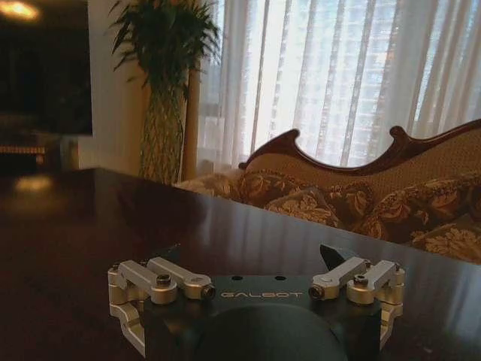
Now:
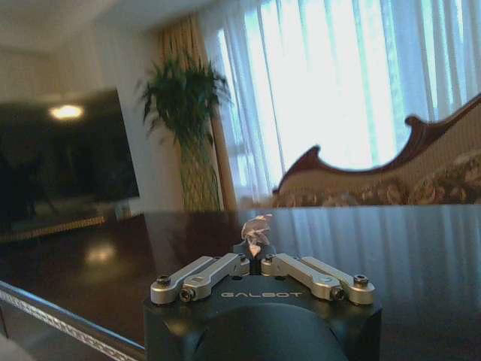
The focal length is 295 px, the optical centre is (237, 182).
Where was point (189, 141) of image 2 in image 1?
[162, 88]
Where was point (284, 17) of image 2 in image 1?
out of view
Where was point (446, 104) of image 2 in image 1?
[427, 123]
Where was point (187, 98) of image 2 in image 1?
[170, 39]
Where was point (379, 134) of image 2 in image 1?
[356, 134]
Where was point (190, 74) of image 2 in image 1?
[180, 10]
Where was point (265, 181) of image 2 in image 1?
[232, 151]
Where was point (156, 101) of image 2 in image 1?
[133, 31]
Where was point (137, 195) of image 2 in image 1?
[89, 133]
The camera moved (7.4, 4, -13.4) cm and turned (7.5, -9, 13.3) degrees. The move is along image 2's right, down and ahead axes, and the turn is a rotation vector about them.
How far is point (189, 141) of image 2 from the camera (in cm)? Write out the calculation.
Match in image 1: (162, 88)
Lens distortion: small
Without the rotation = (162, 88) rotated by (-7.5, 9, -13.3) degrees = (197, 144)
Shift in x = 197 − 189 = 8 px, too small to triangulate
Depth by eye ≈ 227.2 cm
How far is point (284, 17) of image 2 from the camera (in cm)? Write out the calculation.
Match in image 1: out of view, so can't triangulate
Depth by eye ≈ 242.5 cm
